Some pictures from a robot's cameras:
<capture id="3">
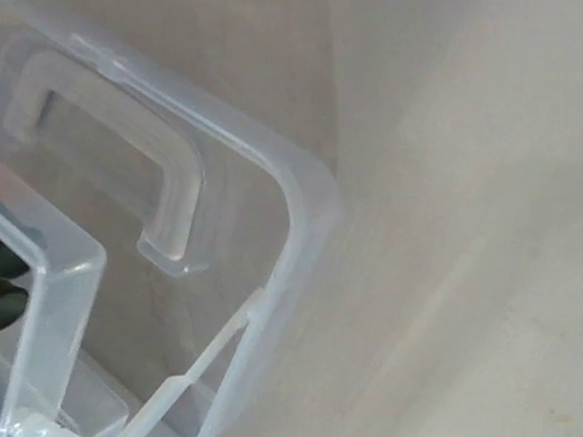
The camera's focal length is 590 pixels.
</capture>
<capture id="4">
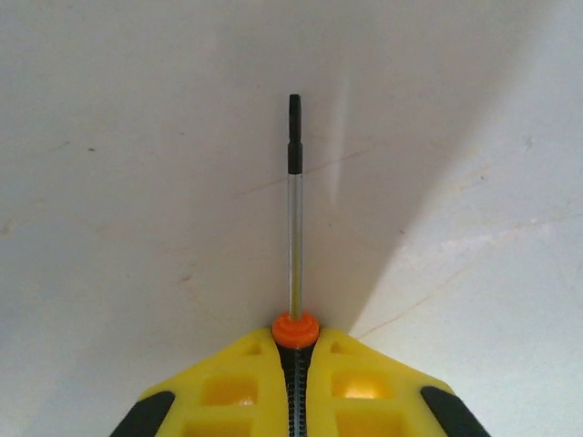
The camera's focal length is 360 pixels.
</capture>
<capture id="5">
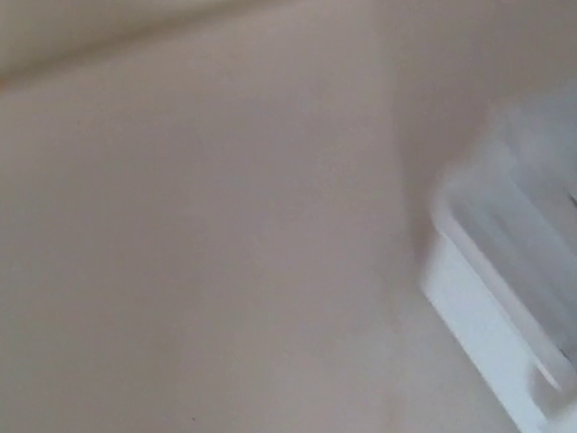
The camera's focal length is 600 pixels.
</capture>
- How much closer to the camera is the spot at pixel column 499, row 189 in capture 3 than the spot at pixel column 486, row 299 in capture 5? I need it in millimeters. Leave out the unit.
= 52
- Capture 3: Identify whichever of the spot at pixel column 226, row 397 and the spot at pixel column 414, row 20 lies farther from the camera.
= spot at pixel column 226, row 397
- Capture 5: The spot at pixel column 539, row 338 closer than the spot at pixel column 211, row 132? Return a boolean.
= true
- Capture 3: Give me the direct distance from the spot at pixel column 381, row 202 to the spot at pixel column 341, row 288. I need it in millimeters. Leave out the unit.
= 39
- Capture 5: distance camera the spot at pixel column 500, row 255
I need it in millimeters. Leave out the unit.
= 301
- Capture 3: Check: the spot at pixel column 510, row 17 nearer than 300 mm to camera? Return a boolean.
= true
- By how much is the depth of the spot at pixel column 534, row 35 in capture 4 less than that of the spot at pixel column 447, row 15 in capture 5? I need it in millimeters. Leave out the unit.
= 396
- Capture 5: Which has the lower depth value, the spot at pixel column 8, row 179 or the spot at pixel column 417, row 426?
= spot at pixel column 417, row 426
